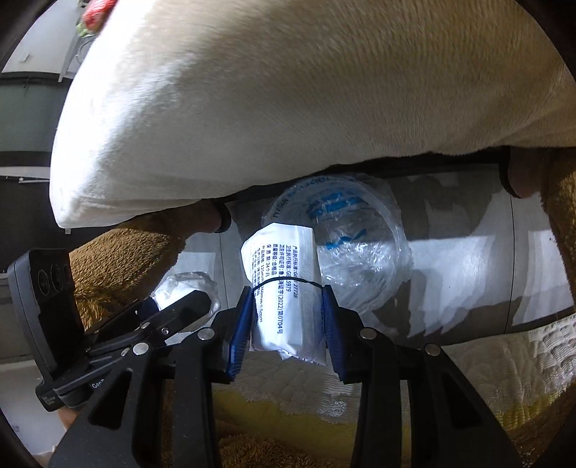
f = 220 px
> Camera-wise, the bin at (360, 245) or the printed white packet at (284, 288), which is closer?
the printed white packet
> Which one's nearer, the spot at (388, 342) or the spot at (298, 389)?
the spot at (388, 342)
> Which lies at the greater depth: the spot at (103, 181) or the spot at (169, 375)?
the spot at (103, 181)
